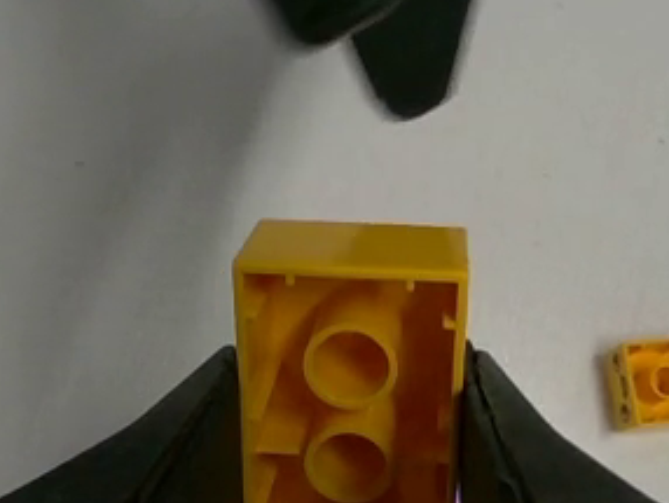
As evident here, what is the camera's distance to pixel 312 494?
0.443 feet

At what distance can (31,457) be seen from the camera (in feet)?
1.078

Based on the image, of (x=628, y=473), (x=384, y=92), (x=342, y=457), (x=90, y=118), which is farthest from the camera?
(x=90, y=118)

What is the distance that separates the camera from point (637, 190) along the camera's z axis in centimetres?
37.8

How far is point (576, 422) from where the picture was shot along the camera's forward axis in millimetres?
347

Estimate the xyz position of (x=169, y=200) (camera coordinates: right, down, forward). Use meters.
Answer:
(-0.063, -0.020, 0.361)

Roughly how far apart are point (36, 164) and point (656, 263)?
0.250m

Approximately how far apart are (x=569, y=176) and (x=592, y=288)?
4.9 cm

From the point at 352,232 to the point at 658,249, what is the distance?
0.891ft

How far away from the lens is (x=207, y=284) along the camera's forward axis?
13.87 inches

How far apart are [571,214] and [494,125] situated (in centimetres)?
4.9

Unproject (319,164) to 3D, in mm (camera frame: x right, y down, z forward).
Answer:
(-5, -35, 371)

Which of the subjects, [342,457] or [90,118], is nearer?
[342,457]

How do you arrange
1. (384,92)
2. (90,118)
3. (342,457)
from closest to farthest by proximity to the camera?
(342,457) → (384,92) → (90,118)

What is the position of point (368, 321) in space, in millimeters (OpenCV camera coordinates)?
(5, 9, 123)

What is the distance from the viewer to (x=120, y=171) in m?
0.363

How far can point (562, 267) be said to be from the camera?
1.199 feet

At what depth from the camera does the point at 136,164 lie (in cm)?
36.4

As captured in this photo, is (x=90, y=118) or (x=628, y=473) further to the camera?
(x=90, y=118)

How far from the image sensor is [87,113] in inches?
14.54

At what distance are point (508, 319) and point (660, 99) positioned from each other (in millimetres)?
124

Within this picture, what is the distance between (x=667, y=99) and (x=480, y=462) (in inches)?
12.98
